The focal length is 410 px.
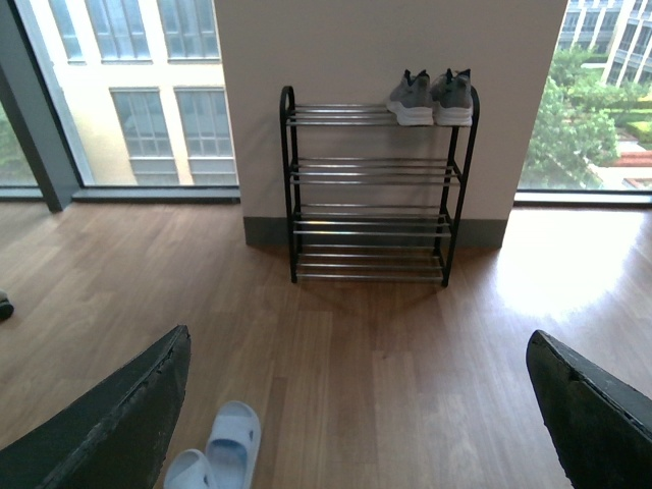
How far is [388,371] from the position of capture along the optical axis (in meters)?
0.917

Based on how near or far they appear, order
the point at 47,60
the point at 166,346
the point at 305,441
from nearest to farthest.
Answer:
1. the point at 166,346
2. the point at 305,441
3. the point at 47,60

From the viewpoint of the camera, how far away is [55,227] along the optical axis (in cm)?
151.2

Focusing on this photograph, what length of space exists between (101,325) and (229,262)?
0.409 metres

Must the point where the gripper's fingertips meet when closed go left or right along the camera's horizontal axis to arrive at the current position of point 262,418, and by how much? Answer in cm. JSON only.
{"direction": "left", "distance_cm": 13.8}

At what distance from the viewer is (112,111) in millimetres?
1587

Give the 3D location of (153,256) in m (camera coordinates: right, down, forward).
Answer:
(-0.573, 0.023, 1.340)

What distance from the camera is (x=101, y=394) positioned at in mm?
73

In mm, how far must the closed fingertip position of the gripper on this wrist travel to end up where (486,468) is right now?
789

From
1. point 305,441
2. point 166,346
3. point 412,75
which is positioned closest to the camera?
point 166,346

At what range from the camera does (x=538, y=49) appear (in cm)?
105.0

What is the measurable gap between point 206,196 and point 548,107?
4.508ft

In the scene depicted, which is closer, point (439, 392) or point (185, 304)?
point (439, 392)

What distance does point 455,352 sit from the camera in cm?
95.9

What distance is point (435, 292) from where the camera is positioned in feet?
3.786

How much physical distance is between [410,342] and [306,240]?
529mm

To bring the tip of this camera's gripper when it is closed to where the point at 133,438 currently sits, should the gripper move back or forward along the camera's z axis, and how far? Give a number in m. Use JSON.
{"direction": "back", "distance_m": 0.025}

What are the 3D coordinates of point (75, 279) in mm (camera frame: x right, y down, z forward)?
(-765, 92, 1229)

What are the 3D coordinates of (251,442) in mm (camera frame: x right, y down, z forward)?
(-143, 367, 765)

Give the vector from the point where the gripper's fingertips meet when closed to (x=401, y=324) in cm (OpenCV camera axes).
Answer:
(18.7, 17.1, 94.5)

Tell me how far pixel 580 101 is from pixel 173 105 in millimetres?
1530

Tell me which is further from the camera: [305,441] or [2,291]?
[2,291]

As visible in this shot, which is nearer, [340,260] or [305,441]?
[305,441]

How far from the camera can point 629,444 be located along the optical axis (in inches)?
2.76

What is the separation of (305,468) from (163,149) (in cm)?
138.3

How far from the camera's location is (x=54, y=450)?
0.199 ft

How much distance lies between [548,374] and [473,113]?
100.7cm
